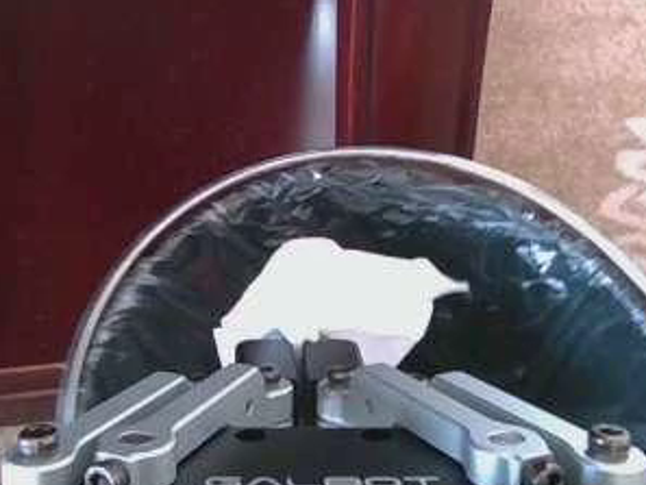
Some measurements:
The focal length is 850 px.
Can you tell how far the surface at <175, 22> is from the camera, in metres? It's roughly 0.672 m from the lens.
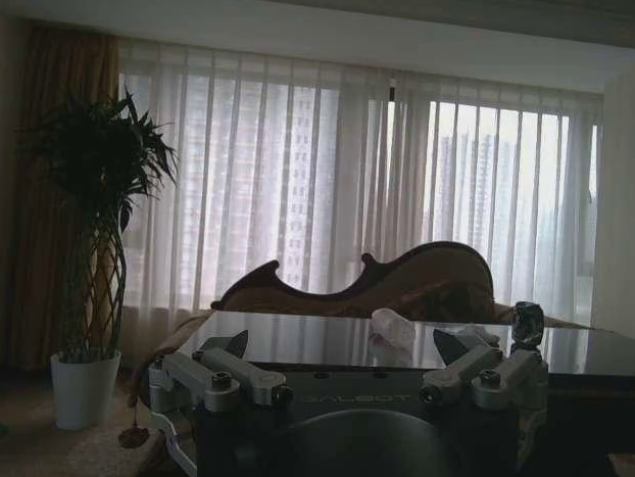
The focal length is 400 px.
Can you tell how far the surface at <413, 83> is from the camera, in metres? It's roughly 3.069 m from the lens.
